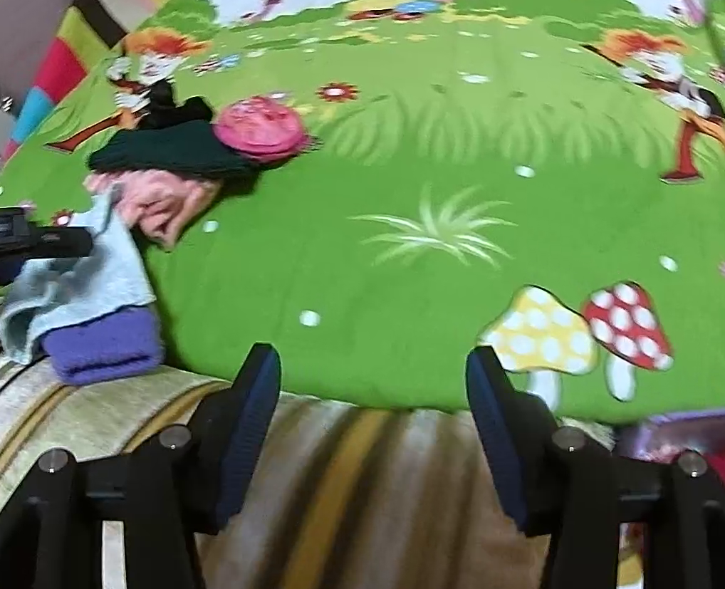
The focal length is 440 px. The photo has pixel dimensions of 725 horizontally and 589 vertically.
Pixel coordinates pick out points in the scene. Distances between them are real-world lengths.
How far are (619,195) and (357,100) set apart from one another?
0.23 metres

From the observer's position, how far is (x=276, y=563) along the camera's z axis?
0.12 m

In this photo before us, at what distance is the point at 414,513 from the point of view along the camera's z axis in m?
0.14

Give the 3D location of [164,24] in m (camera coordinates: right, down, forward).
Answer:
(-0.286, -0.370, 0.486)

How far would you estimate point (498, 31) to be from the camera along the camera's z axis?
388 mm

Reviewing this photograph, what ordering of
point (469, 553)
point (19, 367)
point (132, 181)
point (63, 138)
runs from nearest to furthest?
point (469, 553) → point (19, 367) → point (132, 181) → point (63, 138)

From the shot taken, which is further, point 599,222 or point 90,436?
point 599,222

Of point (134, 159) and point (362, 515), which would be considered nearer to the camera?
point (362, 515)

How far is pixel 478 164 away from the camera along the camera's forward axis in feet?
0.96

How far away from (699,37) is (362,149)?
443 millimetres

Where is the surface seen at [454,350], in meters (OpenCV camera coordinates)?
(0.049, 0.030, 0.230)

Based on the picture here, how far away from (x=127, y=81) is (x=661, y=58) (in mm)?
625

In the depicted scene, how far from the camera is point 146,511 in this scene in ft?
0.20

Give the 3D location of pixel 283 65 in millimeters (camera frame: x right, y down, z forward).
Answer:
(-86, -239, 412)

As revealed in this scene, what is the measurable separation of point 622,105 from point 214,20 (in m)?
0.55

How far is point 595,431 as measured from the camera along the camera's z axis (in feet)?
0.64

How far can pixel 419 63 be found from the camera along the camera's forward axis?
37.3 centimetres

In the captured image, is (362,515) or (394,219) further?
(394,219)

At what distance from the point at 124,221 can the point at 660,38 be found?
0.56 meters

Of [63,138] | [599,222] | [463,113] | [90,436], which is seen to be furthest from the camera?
[63,138]

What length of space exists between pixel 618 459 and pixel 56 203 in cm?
46.1

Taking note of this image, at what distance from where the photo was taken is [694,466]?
0.06 meters

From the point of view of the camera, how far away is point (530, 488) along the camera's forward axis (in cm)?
7.1
